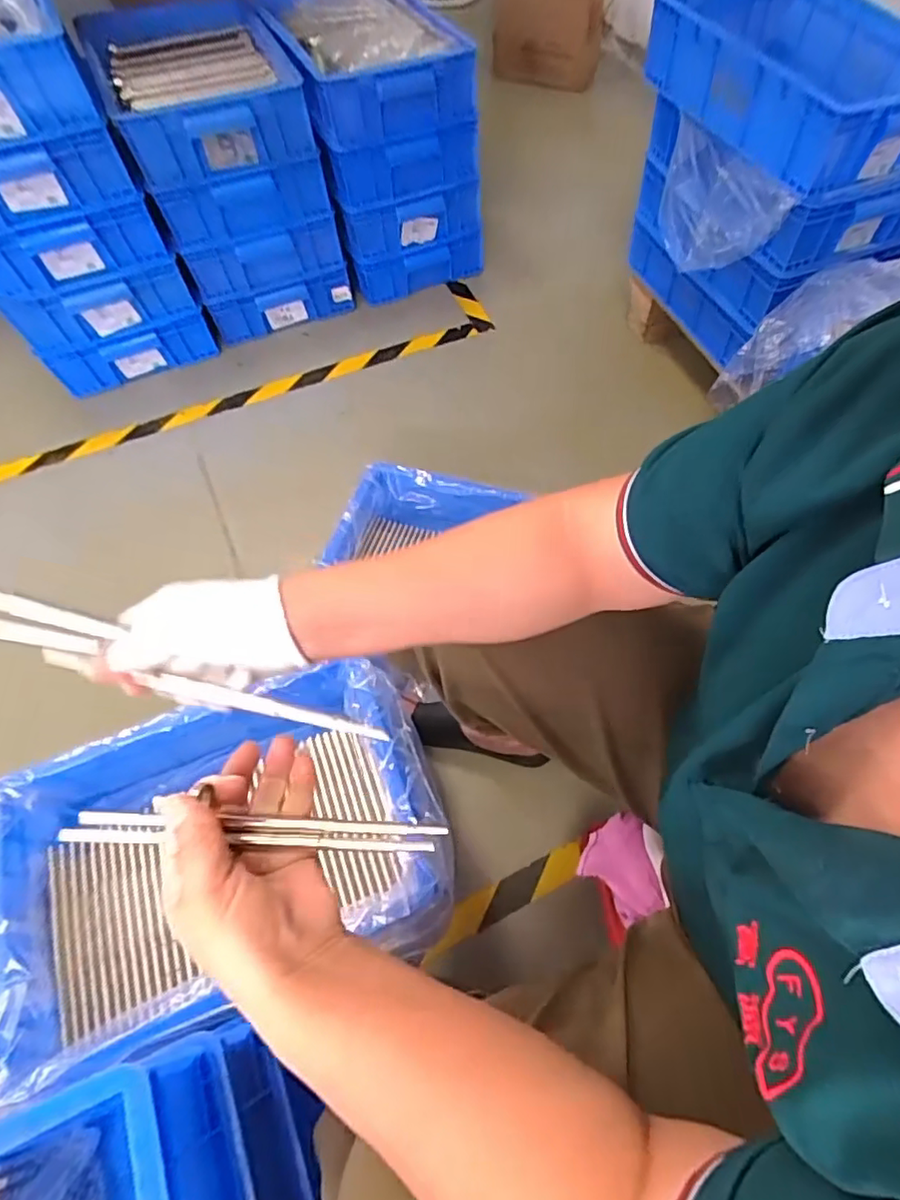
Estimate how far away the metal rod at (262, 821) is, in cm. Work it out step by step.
Edge pixels: (77, 819), (447, 828)
Actual span ~ 22.5 cm
Span in pixels = sqrt((447 - 77)**2 + (828 - 819)**2) = 370 px
Focal length ~ 590 px
Distance from the camera = focal length * actual span / span in pixels = 590 * 22.5 / 370 = 35.9 cm
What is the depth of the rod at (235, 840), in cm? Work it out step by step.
Edge pixels: (59, 833), (435, 845)
Actual span ~ 22.6 cm
Span in pixels = sqrt((435 - 59)**2 + (845 - 833)**2) = 376 px
Distance from the camera = focal length * actual span / span in pixels = 590 * 22.6 / 376 = 35.5 cm
